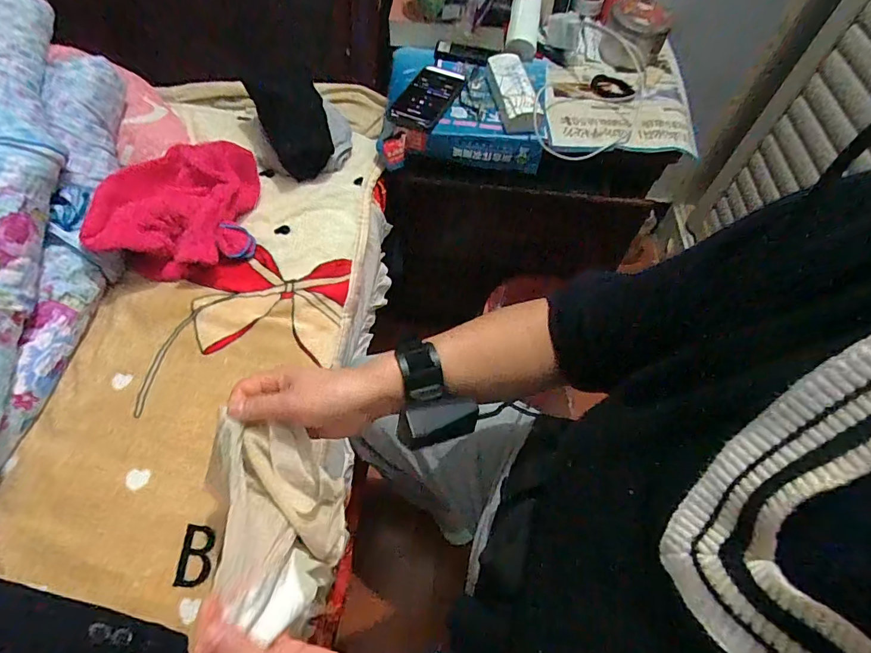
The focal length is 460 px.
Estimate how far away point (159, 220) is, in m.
0.61
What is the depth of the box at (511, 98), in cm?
72.1
